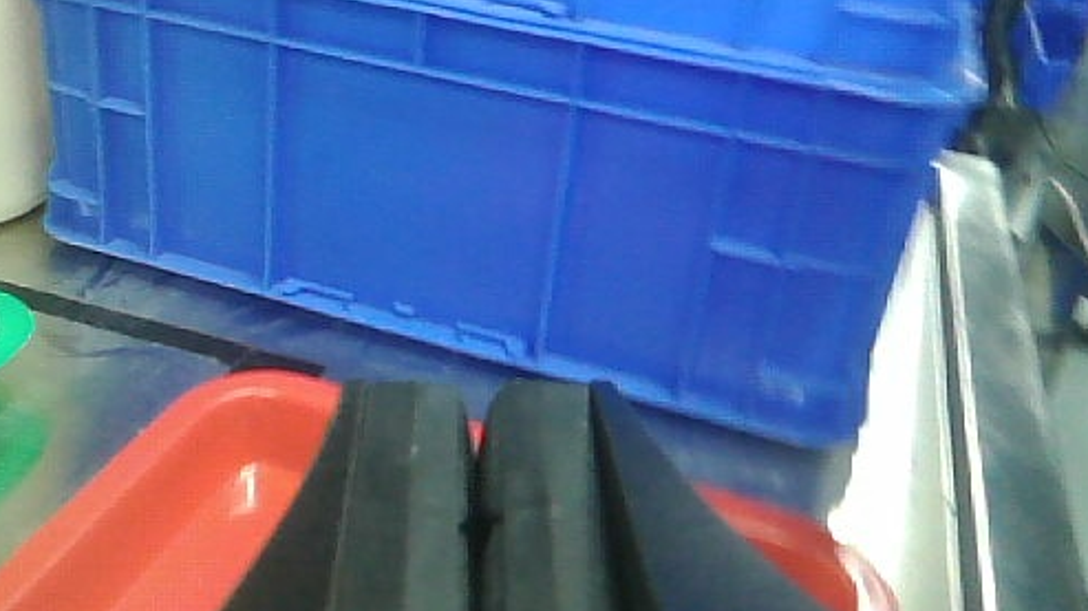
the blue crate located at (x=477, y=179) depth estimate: 0.472 m
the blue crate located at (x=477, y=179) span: 0.392 m
